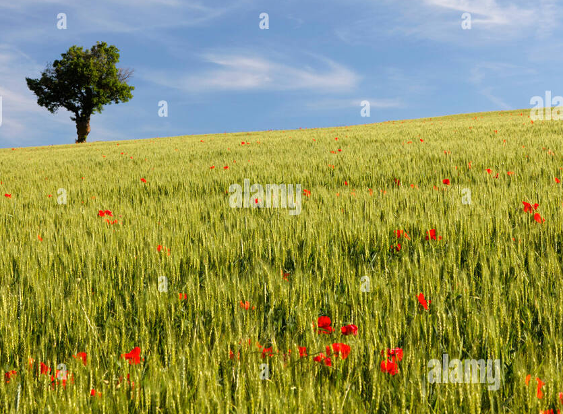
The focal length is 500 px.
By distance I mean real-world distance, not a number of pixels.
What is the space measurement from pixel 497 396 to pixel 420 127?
987 inches

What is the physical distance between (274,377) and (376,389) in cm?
42

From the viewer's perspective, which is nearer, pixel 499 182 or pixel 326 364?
pixel 326 364

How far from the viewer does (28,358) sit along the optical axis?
227 centimetres

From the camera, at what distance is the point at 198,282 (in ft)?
11.2

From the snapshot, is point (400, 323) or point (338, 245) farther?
point (338, 245)

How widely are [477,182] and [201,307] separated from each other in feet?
19.7

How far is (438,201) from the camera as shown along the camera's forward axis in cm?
602

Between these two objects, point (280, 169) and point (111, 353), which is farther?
point (280, 169)

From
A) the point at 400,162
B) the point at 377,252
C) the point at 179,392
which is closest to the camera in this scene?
the point at 179,392

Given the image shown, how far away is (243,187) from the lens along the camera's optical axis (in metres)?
8.29

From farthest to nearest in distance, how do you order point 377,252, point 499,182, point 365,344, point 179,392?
1. point 499,182
2. point 377,252
3. point 365,344
4. point 179,392

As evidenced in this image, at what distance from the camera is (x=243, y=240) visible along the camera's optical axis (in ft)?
15.1

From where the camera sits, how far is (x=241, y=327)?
8.50ft

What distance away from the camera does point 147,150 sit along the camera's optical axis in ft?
70.4

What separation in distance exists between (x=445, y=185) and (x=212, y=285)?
5.29 m

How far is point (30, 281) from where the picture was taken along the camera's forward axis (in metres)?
3.56

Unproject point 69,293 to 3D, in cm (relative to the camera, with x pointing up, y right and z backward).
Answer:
(-60, -147, -337)

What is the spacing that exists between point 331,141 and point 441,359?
16981 millimetres

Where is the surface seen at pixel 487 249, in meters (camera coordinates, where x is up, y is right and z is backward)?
(-0.34, 1.64, -3.99)

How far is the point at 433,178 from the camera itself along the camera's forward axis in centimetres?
853

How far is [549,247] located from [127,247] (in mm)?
3504

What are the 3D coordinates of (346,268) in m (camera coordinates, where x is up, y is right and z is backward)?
(-0.46, 0.47, -3.65)
